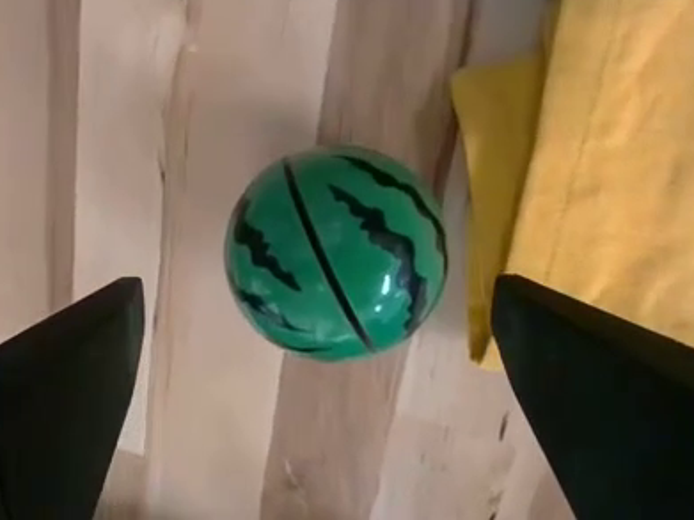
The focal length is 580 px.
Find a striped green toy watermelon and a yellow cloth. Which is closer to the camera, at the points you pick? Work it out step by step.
Striped green toy watermelon: pixel (336, 260), depth ≈ 13.7 cm
Yellow cloth: pixel (671, 226), depth ≈ 16.4 cm
Depths: 13.7 < 16.4
Closer: striped green toy watermelon
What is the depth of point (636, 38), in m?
0.151
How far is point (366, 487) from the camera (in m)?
0.215
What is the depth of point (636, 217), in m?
0.164
